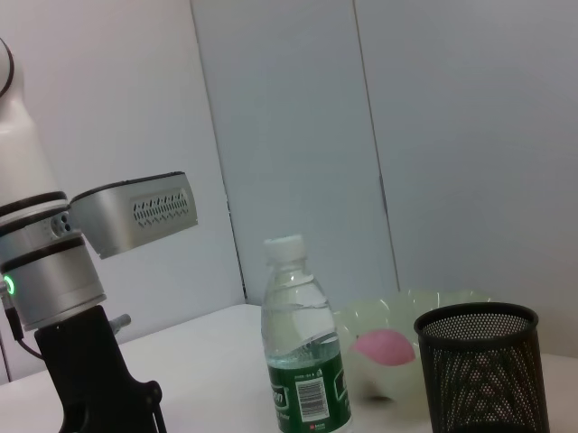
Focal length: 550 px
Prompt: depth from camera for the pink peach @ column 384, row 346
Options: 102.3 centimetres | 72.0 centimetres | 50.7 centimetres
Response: 50.7 centimetres

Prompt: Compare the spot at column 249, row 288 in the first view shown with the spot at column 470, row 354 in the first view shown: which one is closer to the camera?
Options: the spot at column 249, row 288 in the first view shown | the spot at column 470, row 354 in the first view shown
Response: the spot at column 470, row 354 in the first view shown

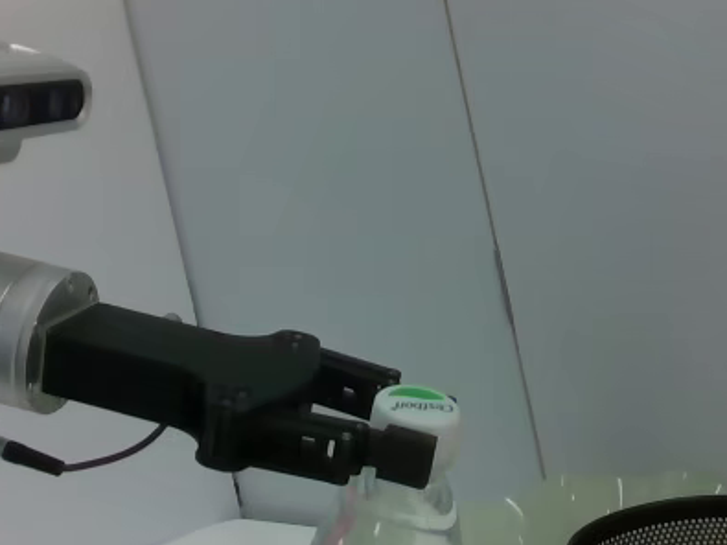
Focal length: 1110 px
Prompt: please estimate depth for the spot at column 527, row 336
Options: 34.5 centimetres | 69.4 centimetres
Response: 69.4 centimetres

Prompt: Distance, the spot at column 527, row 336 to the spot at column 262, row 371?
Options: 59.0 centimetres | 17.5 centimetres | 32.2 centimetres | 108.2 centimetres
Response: 32.2 centimetres

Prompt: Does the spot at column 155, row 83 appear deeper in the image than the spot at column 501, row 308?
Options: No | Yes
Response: Yes

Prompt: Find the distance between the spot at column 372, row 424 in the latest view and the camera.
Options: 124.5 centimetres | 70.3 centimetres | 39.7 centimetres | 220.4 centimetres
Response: 39.7 centimetres

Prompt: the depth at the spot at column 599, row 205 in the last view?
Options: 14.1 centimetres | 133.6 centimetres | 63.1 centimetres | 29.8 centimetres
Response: 63.1 centimetres

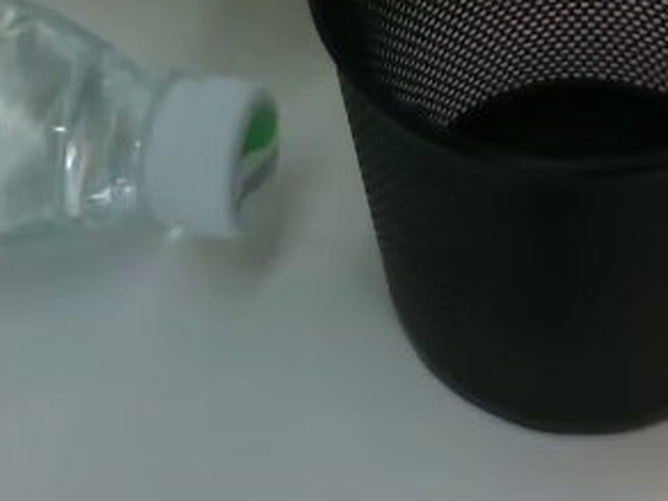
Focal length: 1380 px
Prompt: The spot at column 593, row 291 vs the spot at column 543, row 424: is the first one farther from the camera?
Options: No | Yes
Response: No

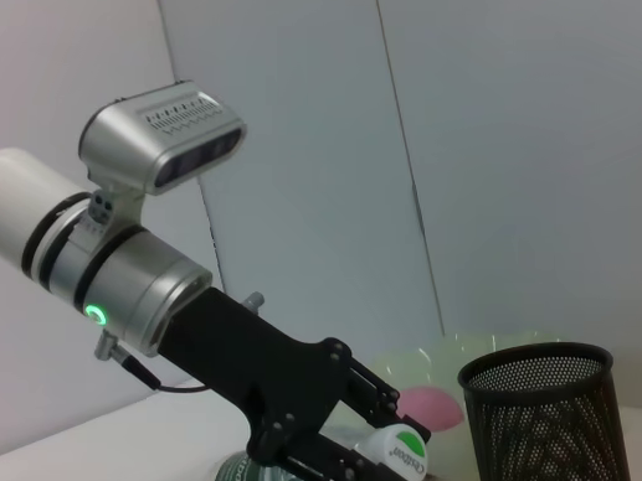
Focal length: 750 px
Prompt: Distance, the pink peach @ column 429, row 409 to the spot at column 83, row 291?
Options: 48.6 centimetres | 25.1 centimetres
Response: 25.1 centimetres

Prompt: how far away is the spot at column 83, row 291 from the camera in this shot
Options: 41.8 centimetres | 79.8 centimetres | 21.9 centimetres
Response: 41.8 centimetres

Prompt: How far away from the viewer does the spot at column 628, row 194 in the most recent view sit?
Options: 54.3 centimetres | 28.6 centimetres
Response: 54.3 centimetres

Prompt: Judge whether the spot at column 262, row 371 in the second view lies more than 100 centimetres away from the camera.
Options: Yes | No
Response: No

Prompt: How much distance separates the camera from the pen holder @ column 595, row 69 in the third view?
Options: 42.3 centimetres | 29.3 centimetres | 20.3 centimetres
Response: 29.3 centimetres

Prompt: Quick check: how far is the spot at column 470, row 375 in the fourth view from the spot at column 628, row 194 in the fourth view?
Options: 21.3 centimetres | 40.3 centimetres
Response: 21.3 centimetres

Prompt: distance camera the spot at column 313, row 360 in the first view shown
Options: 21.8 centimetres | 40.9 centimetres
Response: 40.9 centimetres

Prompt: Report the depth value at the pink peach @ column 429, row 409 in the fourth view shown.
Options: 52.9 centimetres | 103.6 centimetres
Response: 52.9 centimetres

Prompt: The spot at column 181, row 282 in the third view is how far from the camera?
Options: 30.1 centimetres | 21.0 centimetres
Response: 30.1 centimetres

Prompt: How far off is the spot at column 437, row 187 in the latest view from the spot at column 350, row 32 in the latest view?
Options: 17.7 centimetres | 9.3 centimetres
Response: 17.7 centimetres

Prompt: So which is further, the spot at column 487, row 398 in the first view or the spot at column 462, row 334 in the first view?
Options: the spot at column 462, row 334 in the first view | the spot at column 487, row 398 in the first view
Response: the spot at column 462, row 334 in the first view

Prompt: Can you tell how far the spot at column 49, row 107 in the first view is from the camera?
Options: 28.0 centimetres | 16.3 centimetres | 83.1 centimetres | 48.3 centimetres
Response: 83.1 centimetres

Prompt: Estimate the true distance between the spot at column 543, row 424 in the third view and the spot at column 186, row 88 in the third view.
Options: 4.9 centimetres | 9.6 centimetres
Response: 9.6 centimetres

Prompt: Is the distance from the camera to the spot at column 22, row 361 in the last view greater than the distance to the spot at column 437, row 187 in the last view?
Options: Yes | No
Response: Yes

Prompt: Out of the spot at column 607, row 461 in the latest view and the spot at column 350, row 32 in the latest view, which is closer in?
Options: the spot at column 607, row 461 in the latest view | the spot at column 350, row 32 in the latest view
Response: the spot at column 607, row 461 in the latest view

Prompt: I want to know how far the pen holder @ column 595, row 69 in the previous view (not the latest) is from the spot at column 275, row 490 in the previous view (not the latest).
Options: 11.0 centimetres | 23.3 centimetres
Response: 11.0 centimetres

